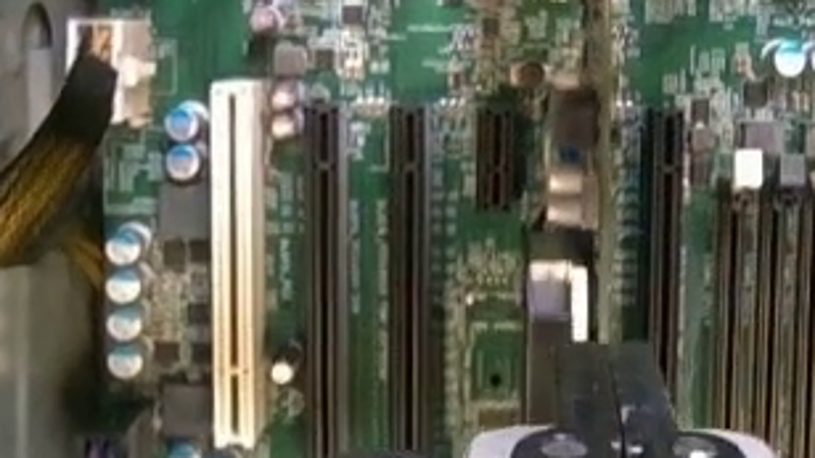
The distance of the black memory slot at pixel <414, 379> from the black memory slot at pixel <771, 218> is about 9.6 centimetres.
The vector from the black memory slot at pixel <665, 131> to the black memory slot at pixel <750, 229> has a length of 3.4 centimetres.
